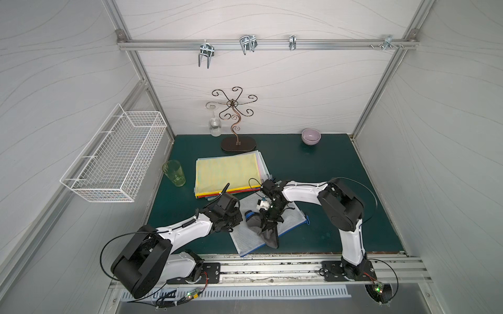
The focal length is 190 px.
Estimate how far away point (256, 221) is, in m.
0.844
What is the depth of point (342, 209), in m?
0.529
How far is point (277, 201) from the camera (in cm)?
72.8
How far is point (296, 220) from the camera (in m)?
0.884
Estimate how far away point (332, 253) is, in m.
0.805
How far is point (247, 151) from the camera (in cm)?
114.5
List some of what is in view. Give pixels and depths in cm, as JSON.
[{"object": "aluminium base rail", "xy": [391, 270], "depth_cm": 68.9}, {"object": "bronze scroll stand", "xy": [230, 144], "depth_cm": 118.0}, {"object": "purple bowl", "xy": [310, 136], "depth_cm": 120.2}]
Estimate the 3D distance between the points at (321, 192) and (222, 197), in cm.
35.8
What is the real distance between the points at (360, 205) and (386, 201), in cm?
59.4
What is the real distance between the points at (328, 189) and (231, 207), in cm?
35.5
